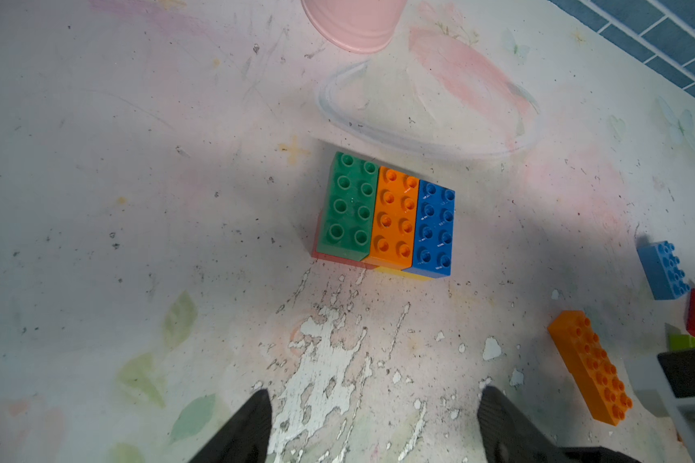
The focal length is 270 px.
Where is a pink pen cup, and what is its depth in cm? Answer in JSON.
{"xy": [353, 14], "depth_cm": 22.5}
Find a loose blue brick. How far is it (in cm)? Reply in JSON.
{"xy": [663, 270], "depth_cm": 32.7}
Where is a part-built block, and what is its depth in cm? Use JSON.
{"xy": [392, 216], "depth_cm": 19.2}
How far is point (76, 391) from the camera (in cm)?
14.7
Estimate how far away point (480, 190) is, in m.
0.276
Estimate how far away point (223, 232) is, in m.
0.188
